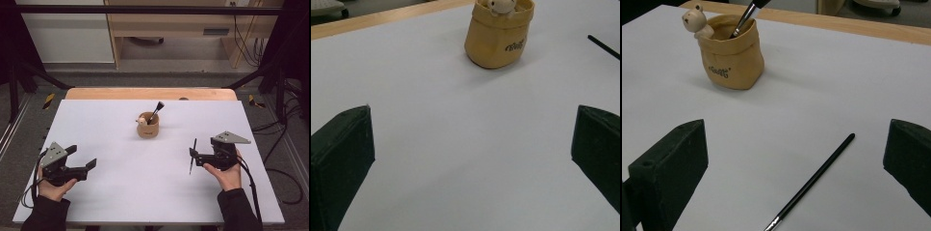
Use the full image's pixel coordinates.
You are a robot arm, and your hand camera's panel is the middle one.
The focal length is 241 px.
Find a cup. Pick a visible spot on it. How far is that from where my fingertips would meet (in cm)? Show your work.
Where the fingertips would meet: pixel (468, 119), depth ≈ 11.4 cm
Cup: pixel (499, 32), depth ≈ 29.0 cm
Ahead = object depth - fingertip depth = 29.0 - 11.4 = 17.6 cm
Right of the fingertips ≈ 5.2 cm
Down from the fingertips ≈ -9.4 cm
Total distance = √(ahead² + right² + down²) = √(17.6² + 5.2² + (-9.4)²) = 20.6 cm
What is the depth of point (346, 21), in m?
0.457
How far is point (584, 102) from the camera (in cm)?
28.5
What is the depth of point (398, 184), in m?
0.202
